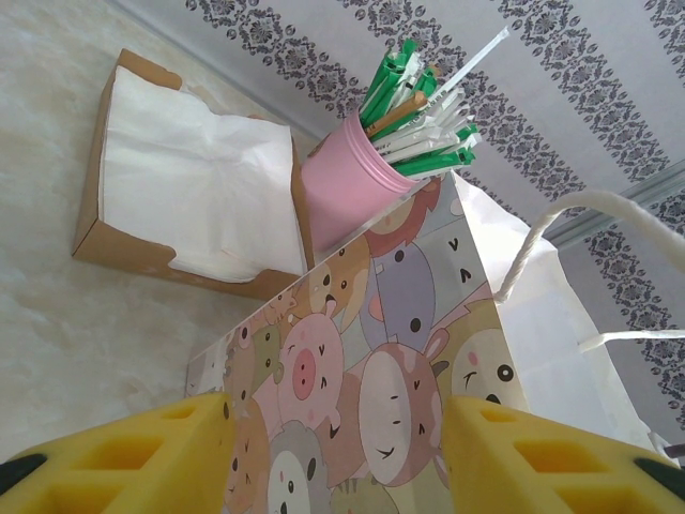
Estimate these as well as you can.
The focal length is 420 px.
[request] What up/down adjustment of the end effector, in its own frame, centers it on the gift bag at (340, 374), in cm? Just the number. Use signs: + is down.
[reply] 6
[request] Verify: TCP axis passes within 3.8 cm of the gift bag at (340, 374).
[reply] No.
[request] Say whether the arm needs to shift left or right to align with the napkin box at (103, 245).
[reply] left
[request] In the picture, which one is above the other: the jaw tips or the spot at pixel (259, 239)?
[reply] The spot at pixel (259, 239).
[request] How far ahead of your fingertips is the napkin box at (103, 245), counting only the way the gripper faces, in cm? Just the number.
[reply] 22
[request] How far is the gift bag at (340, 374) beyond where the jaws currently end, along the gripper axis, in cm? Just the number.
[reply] 9
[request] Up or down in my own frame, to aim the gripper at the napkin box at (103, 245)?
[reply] down
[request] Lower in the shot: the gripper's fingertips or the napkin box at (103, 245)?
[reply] The gripper's fingertips.
